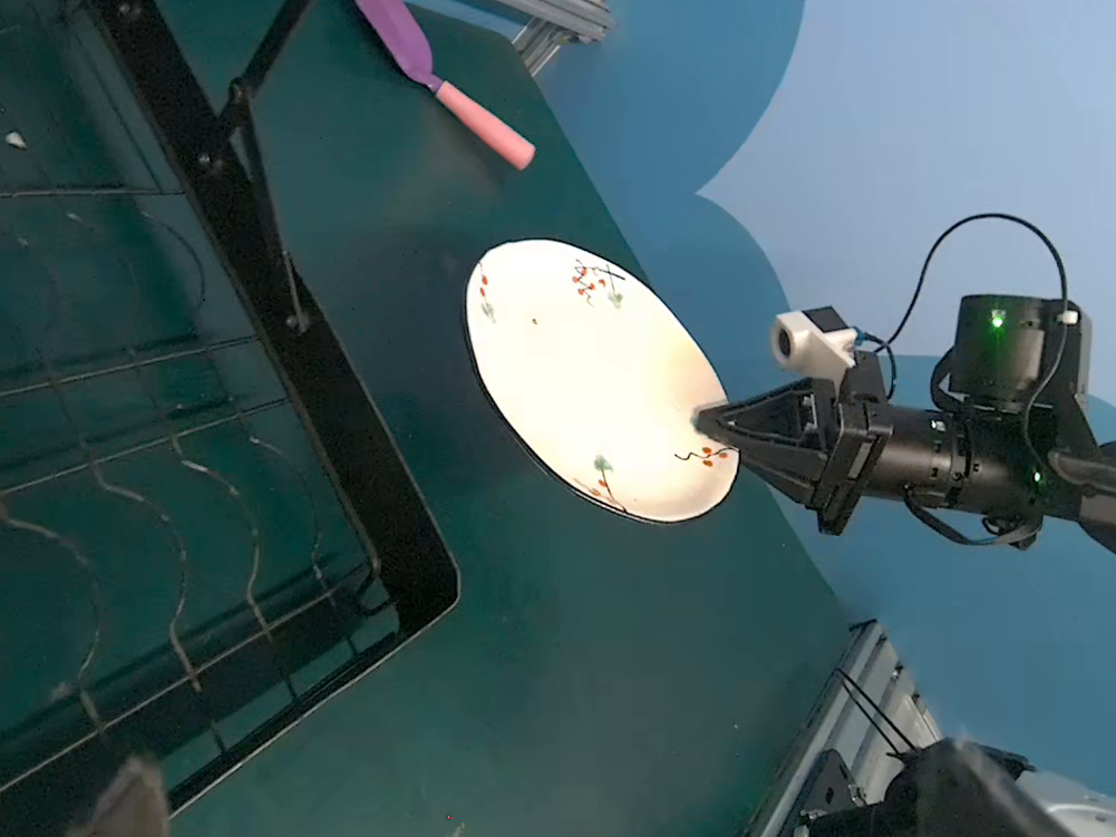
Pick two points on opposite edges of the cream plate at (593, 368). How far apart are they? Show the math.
Physical size ≈ 18.9 cm
Edges: (489, 251), (709, 508)
Apparent size = √((709 − 489)² + (508 − 251)²) = 338 px
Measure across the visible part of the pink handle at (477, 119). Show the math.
Physical size ≈ 10.3 cm
Edges: (437, 89), (530, 160)
Apparent size = √((530 − 437)² + (160 − 89)²) = 117 px
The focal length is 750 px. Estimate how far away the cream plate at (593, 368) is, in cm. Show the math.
Distance = focal length × physical size ÷ apparent size = 750 × 18.9 ÷ 338 = 41.9 cm
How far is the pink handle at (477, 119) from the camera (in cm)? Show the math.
Distance = focal length × physical size ÷ apparent size = 750 × 10.3 ÷ 117 = 66.0 cm
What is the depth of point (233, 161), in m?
0.382
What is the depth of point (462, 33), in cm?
78.3
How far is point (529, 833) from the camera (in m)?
0.391
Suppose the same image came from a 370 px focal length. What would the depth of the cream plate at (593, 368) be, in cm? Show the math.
Distance = focal length × physical size ÷ apparent size = 370 × 18.9 ÷ 338 = 20.7 cm
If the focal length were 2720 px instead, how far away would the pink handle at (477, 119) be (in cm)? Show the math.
Distance = focal length × physical size ÷ apparent size = 2720 × 10.3 ÷ 117 = 239.5 cm
